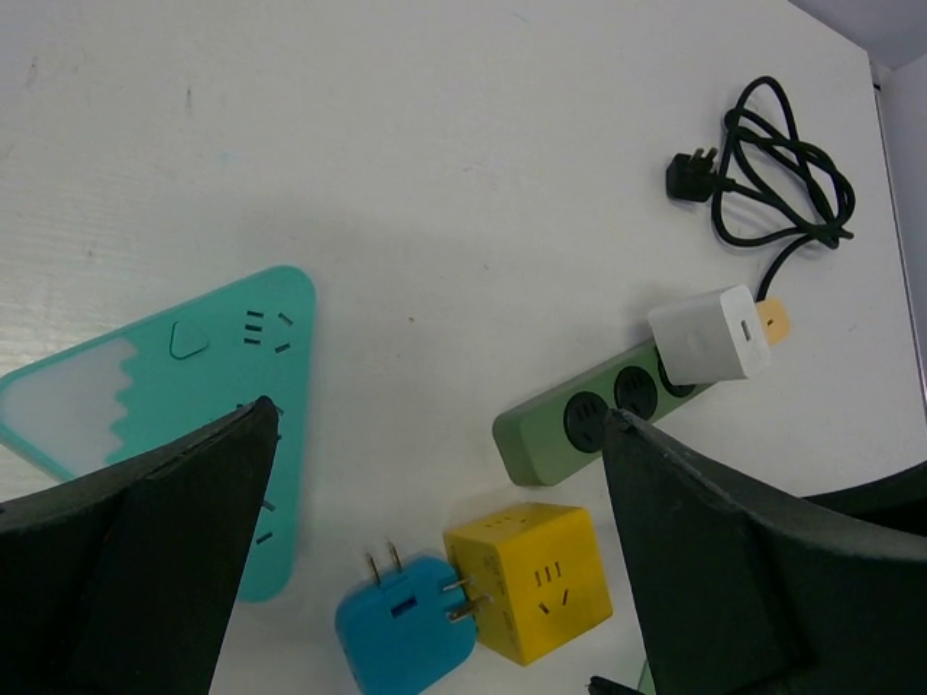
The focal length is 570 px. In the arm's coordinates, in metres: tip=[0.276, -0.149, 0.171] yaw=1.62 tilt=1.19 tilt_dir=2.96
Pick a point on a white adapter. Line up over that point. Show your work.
White adapter: pixel (710, 333)
Spot straight below the gripper: (305, 447)
Offset right in the image: about 0.222 m
Offset up in the image: about 0.075 m
Image right, in the arm's axes = (cos(yaw), sin(yaw)) = (cos(1.62), sin(1.62)) = (-0.049, 0.999)
Image up, in the arm's axes = (-sin(yaw), cos(yaw)) = (-0.999, -0.049)
Move = offset right * image right + offset up * image up = 0.222 * (-0.049, 0.999) + 0.075 * (-0.999, -0.049) = (-0.086, 0.218) m
Goal = tip + move = (0.276, -0.149) + (-0.086, 0.218) = (0.190, 0.069) m
Distance to move = sqrt((-0.086)^2 + 0.218^2) = 0.234 m
Lined up before the move (within 0.02 m)? 0.234 >= 0.02, so no
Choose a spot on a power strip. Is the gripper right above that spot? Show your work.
Power strip: pixel (548, 437)
Spot straight below the gripper: (305, 447)
Offset right in the image: about 0.138 m
Offset up in the image: about 0.012 m
Image right, in the arm's axes = (cos(yaw), sin(yaw)) = (cos(1.62), sin(1.62)) = (-0.049, 0.999)
Image up, in the arm's axes = (-sin(yaw), cos(yaw)) = (-0.999, -0.049)
Move = offset right * image right + offset up * image up = 0.138 * (-0.049, 0.999) + 0.012 * (-0.999, -0.049) = (-0.019, 0.137) m
Goal = tip + move = (0.276, -0.149) + (-0.019, 0.137) = (0.257, -0.012) m
Distance to move = sqrt((-0.019)^2 + 0.137^2) = 0.138 m
Lined up (within 0.02 m)? 0.138 >= 0.02, so no
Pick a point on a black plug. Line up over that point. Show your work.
Black plug: pixel (690, 177)
Spot straight below the gripper: (305, 447)
Offset right in the image: about 0.281 m
Offset up in the image: about 0.222 m
Image right, in the arm's axes = (cos(yaw), sin(yaw)) = (cos(1.62), sin(1.62)) = (-0.049, 0.999)
Image up, in the arm's axes = (-sin(yaw), cos(yaw)) = (-0.999, -0.049)
Move = offset right * image right + offset up * image up = 0.281 * (-0.049, 0.999) + 0.222 * (-0.999, -0.049) = (-0.236, 0.270) m
Goal = tip + move = (0.276, -0.149) + (-0.236, 0.270) = (0.040, 0.121) m
Distance to move = sqrt((-0.236)^2 + 0.270^2) = 0.359 m
Lined up before the move (within 0.02 m)? 0.359 >= 0.02, so no
